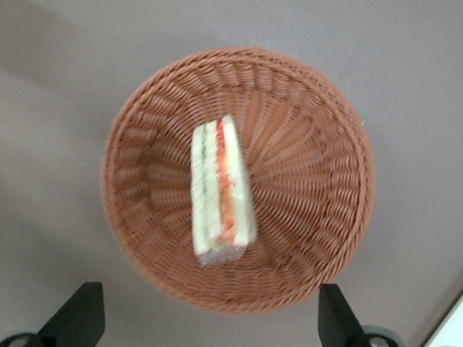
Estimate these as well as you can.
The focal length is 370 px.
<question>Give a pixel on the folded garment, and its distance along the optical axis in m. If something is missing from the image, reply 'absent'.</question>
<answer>absent</answer>
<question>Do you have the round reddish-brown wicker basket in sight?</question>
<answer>yes</answer>
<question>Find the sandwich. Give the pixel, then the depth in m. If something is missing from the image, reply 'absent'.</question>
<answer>(218, 188), 0.35 meters</answer>
